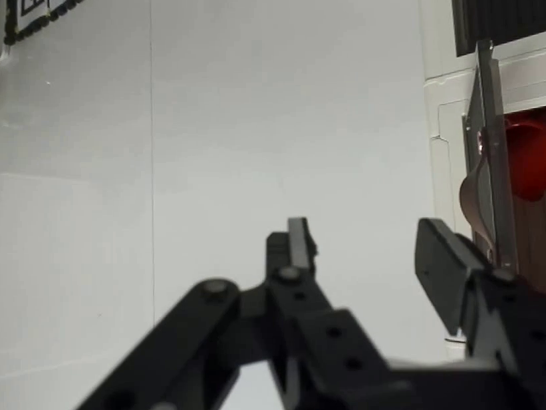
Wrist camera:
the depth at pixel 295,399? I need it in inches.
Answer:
4.2 inches
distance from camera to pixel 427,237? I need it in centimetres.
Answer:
16.4 centimetres
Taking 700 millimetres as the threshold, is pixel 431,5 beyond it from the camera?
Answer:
no
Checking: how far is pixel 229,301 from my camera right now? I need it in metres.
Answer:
0.114 metres
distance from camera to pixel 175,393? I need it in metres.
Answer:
0.089 metres
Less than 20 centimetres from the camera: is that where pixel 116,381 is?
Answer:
yes
